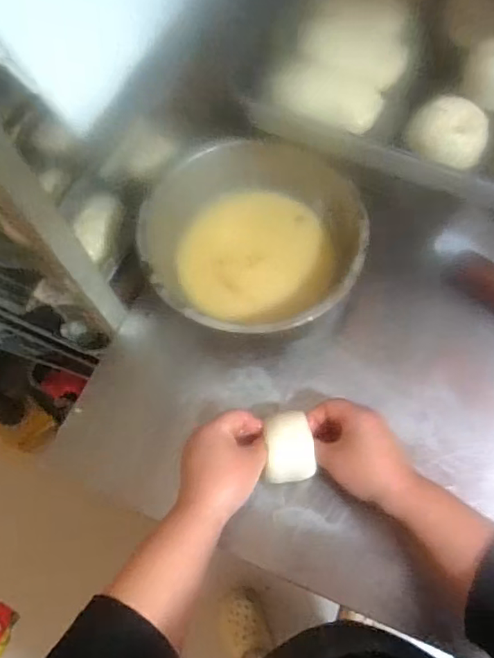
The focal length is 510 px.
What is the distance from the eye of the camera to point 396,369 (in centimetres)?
53.0

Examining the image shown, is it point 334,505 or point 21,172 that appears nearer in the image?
point 21,172

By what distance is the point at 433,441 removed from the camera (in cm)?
49.4

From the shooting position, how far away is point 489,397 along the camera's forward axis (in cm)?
49.6

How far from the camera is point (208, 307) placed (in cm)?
54.8

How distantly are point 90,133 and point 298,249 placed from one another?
30.5 centimetres

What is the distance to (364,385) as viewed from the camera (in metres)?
0.53

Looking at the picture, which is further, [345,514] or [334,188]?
[334,188]

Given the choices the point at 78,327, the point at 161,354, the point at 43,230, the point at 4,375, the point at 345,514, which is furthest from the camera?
the point at 4,375

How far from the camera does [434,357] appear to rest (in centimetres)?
51.9

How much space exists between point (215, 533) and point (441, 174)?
0.38 meters

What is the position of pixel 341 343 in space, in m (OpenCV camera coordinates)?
(0.110, 0.017, 0.565)

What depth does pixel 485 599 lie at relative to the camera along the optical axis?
34.6 centimetres

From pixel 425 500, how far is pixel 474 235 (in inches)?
13.45

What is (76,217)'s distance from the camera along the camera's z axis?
0.64 meters

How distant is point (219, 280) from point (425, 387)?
0.806 feet

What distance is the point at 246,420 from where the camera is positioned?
17.98 inches

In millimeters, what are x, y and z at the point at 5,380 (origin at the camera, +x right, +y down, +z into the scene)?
(-589, 136, 1324)

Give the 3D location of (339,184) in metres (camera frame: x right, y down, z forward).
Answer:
(0.099, -0.146, 0.528)

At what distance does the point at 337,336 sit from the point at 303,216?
0.14m

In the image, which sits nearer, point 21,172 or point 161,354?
point 21,172

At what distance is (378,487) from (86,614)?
23.6cm

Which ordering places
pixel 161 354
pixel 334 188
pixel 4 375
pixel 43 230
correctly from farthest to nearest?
pixel 4 375, pixel 161 354, pixel 334 188, pixel 43 230
